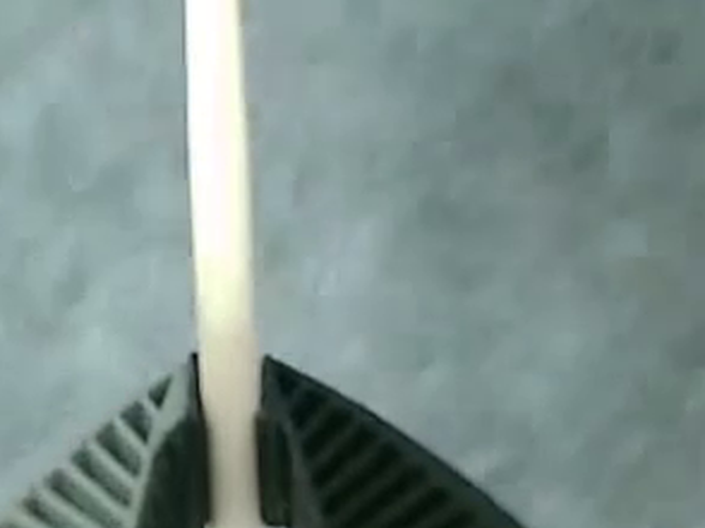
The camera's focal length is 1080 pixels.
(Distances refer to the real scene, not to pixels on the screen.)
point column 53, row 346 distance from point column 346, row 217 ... 6.1 cm
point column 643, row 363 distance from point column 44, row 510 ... 14.2 cm
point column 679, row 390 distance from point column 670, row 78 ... 6.2 cm
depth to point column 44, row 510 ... 10.4 cm
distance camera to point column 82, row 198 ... 20.1 cm
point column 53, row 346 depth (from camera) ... 20.6 cm
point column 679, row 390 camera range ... 21.7 cm
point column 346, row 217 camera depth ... 20.5 cm
